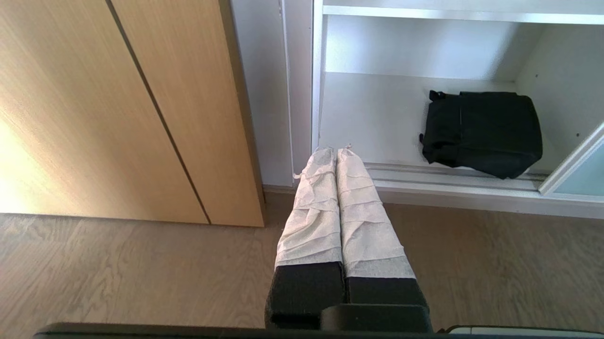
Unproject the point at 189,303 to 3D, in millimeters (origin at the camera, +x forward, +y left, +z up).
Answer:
(747, 279, -322)

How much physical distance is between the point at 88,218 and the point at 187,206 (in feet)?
1.19

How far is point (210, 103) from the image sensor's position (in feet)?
1.77

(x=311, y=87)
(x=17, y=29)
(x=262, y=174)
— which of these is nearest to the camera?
(x=17, y=29)

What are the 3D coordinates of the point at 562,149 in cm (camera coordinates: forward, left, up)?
(84.6, -71.9, 6.3)

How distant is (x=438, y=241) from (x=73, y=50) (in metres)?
0.92

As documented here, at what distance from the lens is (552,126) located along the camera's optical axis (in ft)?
3.04

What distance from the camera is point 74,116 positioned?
1.910 feet

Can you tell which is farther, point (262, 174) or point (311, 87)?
point (262, 174)

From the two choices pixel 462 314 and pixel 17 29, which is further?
pixel 462 314

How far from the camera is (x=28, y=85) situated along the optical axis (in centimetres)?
53.6

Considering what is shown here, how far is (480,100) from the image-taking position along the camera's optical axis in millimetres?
1011

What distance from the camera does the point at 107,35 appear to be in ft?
1.48

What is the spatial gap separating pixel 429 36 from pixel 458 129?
1.370 feet

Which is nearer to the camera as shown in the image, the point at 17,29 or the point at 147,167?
the point at 17,29

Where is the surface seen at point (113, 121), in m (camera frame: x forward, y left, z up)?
(0.585, 0.366, 0.099)

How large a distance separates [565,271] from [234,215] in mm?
881

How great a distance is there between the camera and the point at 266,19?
1.764 ft

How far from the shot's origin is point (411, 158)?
0.95 meters

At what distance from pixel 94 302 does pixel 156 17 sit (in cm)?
70.8

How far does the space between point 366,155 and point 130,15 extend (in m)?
0.70

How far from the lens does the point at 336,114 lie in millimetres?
1083

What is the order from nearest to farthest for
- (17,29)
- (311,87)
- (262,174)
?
(17,29) → (311,87) → (262,174)
